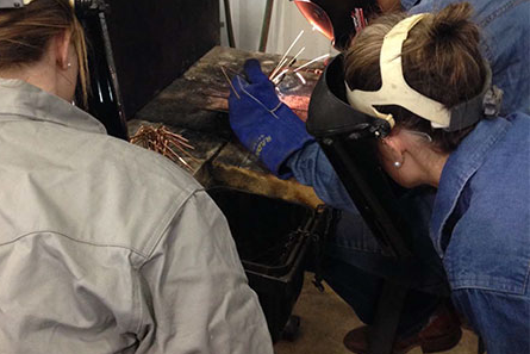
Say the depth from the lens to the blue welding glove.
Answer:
around 180 centimetres
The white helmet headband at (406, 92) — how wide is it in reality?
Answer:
around 16 centimetres
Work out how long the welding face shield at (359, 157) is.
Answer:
around 30 centimetres
